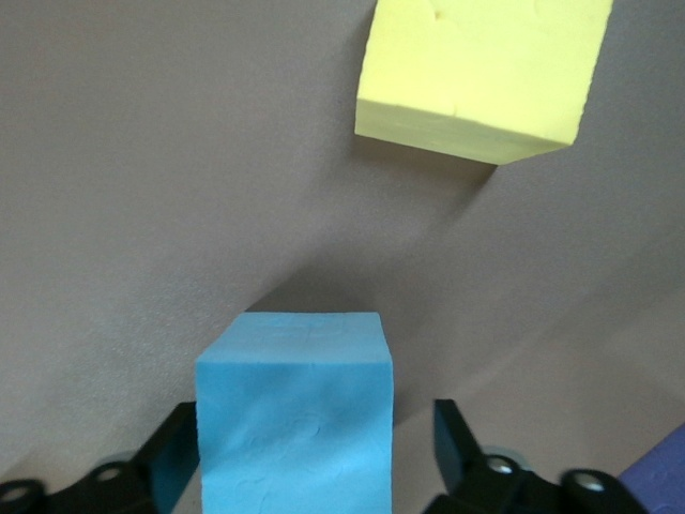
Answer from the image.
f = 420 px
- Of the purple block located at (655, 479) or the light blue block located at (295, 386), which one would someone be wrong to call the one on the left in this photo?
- the purple block
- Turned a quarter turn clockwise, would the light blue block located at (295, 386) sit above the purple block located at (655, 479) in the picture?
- yes
